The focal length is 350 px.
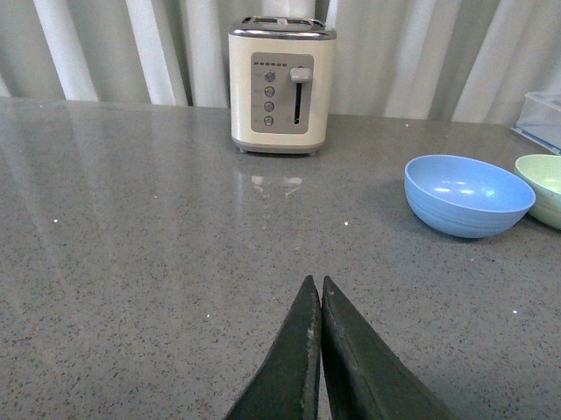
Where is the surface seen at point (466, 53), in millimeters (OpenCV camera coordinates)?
(378, -328, 702)

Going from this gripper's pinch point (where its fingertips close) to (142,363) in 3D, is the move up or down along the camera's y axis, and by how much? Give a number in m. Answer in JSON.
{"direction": "down", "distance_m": 0.080}

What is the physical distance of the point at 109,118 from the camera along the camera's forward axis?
2.227 ft

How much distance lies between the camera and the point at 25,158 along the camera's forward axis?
0.51 m

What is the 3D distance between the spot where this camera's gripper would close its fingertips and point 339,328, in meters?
0.03

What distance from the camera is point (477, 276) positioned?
0.33m

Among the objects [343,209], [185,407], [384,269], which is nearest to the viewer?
[185,407]

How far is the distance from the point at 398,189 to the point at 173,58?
52.9 cm

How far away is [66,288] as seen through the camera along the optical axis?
0.29 meters

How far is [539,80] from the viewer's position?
0.72 metres

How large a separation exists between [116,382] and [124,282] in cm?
9.8

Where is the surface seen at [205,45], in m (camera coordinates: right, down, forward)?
(-0.145, -0.332, 0.677)

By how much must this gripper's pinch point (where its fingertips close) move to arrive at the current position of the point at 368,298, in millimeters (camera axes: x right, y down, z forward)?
(68, 51, 201)

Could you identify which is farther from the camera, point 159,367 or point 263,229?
point 263,229

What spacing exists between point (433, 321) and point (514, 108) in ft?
2.21

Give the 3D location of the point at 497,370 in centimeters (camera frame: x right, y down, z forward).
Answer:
(15.6, 11.2, 24.8)

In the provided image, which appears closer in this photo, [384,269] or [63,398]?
[63,398]

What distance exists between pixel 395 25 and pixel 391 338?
2.077 feet

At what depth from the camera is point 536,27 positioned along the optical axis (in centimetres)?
66.7

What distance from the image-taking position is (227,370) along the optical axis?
0.783 feet

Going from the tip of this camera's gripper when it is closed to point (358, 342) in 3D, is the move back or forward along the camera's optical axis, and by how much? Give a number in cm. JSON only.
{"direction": "back", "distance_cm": 3.0}

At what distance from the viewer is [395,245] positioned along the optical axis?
0.37 meters

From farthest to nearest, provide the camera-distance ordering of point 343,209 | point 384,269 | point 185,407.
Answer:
point 343,209, point 384,269, point 185,407

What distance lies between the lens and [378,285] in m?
0.32

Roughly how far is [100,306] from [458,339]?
0.932 ft

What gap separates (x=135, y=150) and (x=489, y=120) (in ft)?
2.38

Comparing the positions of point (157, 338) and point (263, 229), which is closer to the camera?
point (157, 338)
